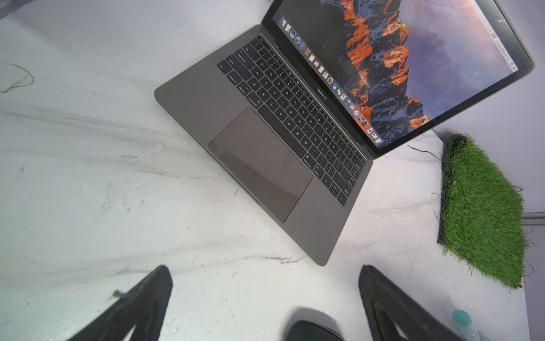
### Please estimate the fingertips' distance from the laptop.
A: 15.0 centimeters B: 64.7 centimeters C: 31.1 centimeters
C

